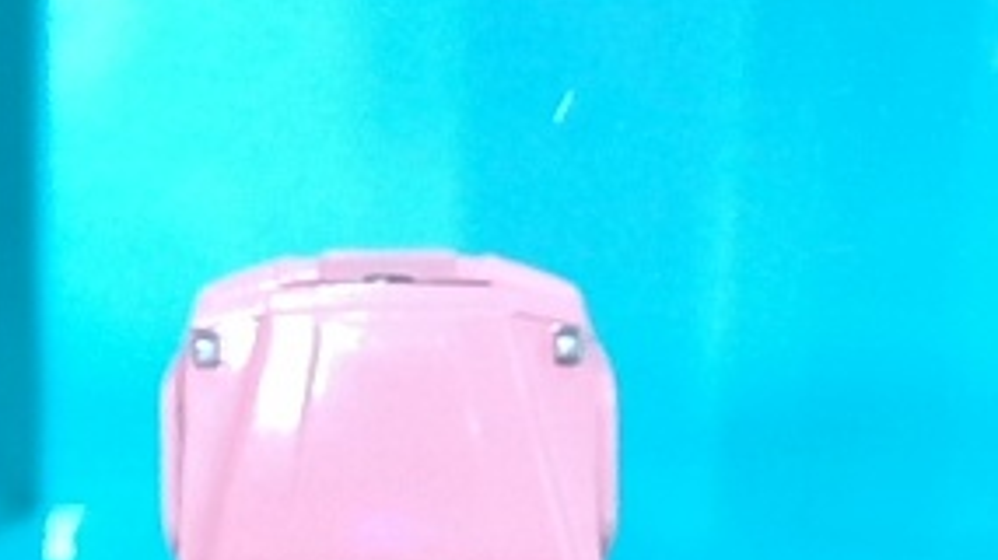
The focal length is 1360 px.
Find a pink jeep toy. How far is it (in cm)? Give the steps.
Pixel: (386, 418)
Opposite edges: (165, 512), (613, 504)
Size in the image = sqrt((613 - 165)**2 + (512 - 504)**2) = 448 px
Physical size ~ 5.1 cm
Distance from the camera = focal length * physical size / size in the image = 1360 * 5.1 / 448 = 15.5 cm
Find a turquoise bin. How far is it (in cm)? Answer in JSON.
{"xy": [915, 12], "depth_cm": 36.6}
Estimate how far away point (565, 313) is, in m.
0.158
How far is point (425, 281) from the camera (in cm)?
15.5
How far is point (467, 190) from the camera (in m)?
0.358
